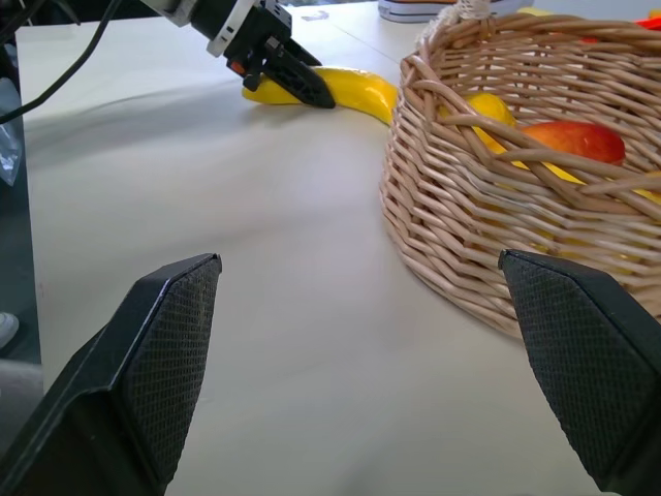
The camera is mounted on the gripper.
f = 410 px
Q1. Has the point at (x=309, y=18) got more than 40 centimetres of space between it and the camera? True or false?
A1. true

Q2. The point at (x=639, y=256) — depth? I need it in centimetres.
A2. 15.5 centimetres

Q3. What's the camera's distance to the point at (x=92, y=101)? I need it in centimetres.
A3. 36.9 centimetres

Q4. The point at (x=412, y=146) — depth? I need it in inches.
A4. 8.0 inches

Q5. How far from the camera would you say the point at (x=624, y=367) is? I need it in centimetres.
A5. 6.1 centimetres

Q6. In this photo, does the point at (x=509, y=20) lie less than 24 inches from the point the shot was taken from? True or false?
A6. true

